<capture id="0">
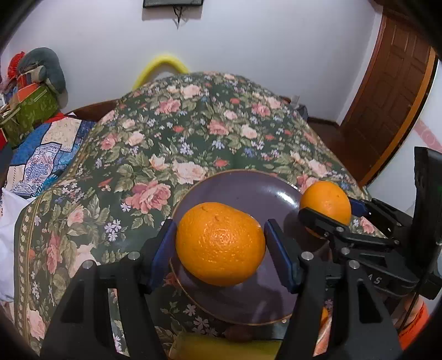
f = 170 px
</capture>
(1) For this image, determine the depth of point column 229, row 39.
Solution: 95.9 centimeters.
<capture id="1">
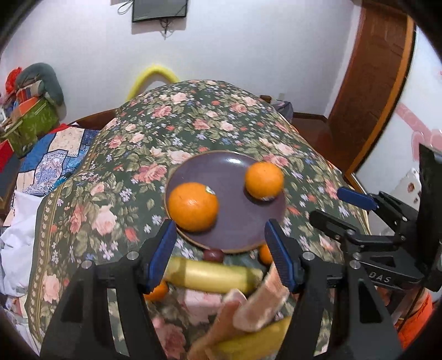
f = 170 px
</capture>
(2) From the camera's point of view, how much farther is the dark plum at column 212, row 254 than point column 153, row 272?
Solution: 12.5 centimeters.
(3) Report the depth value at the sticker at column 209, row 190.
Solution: 22.3 centimeters.
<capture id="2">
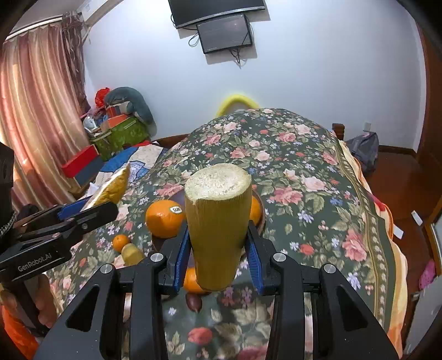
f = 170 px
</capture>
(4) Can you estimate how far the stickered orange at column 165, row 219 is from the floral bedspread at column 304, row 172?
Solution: 30.2 centimeters.
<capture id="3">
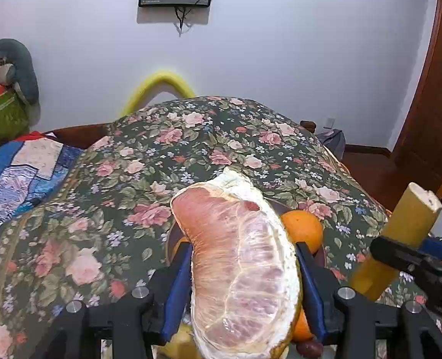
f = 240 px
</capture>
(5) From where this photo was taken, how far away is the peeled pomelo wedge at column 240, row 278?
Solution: 8.9 centimeters.
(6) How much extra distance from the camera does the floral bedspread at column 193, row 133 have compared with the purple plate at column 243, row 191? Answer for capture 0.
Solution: 10.3 centimeters.
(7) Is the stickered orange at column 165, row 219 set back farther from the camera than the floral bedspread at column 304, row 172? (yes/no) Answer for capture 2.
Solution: No.
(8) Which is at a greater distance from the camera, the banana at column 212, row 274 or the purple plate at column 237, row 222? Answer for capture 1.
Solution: The purple plate.
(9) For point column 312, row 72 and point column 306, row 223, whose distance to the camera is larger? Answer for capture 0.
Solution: Point column 312, row 72.
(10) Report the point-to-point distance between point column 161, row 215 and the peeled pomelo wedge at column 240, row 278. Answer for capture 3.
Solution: 26.0 centimeters.
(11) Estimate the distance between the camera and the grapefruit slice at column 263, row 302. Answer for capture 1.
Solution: 12.6 centimeters.
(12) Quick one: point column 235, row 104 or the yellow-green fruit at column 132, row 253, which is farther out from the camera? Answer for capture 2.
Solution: Point column 235, row 104.
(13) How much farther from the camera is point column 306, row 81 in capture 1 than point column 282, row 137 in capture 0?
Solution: 117.0 centimeters.
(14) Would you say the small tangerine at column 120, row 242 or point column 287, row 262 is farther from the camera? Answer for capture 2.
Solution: The small tangerine at column 120, row 242.
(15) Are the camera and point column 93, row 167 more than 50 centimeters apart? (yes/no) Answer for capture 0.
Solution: No.
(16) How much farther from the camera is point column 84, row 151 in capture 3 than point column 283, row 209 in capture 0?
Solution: 35.7 centimeters.
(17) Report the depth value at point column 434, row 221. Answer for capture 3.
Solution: 11.2 centimeters.
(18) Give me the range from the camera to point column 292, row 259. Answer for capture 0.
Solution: 7.0 centimeters.
